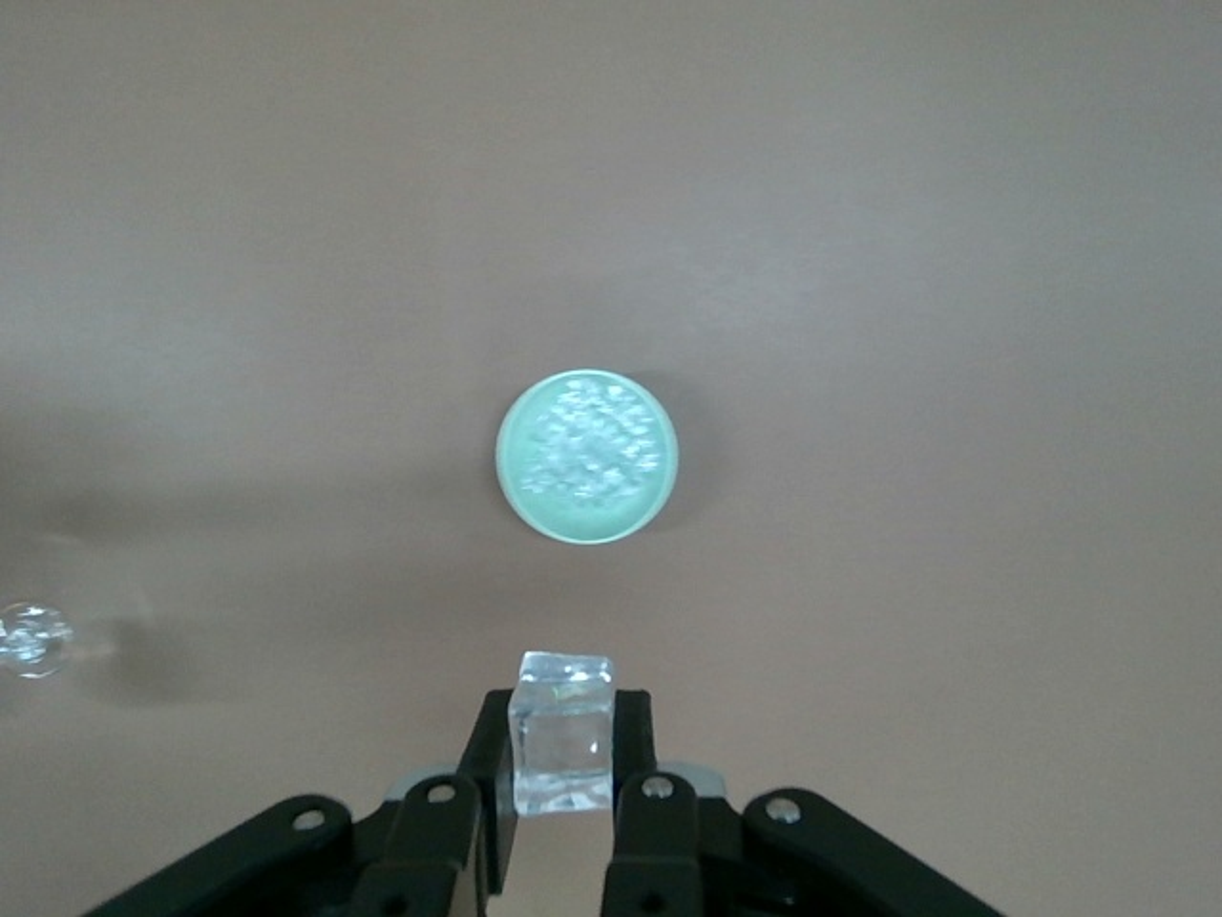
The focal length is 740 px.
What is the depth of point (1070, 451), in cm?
60.3
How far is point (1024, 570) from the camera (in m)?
0.617
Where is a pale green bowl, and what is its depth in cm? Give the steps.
Pixel: (587, 447)
Edge pixels: (497, 456), (676, 456)
Apparent size = 676 - 497 = 179 px
Physical size ≈ 13.9 cm
Distance = focal length * physical size / apparent size = 740 * 13.9 / 179 = 57.5 cm
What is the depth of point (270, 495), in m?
0.634
